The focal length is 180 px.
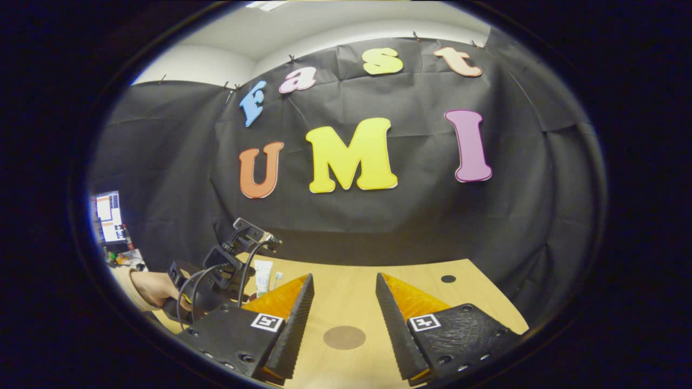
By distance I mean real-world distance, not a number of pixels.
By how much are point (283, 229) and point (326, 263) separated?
255 millimetres

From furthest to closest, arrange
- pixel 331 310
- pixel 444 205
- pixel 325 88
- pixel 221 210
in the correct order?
pixel 221 210, pixel 325 88, pixel 444 205, pixel 331 310

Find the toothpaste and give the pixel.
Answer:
(263,275)

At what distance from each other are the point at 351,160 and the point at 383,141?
144mm

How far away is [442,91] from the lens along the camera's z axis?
49.9 cm

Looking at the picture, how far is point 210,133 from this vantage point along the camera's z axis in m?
0.800

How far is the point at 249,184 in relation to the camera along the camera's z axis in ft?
2.592

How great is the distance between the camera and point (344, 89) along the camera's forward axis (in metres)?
0.638

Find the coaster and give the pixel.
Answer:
(344, 337)

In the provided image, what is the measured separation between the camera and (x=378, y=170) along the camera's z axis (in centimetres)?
60.2

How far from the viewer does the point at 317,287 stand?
0.508 m

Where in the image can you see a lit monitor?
[108, 216]

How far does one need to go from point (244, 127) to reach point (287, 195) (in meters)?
0.613

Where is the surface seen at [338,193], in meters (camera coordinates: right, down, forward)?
(-0.039, -0.024, 0.654)

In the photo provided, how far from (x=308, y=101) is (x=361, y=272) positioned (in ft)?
2.893

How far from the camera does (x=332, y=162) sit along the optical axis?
657mm

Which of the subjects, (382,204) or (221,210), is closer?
(382,204)

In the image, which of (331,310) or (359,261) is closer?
(331,310)

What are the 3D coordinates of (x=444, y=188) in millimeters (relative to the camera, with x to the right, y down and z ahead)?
(322, -38, 525)

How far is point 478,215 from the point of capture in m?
0.500
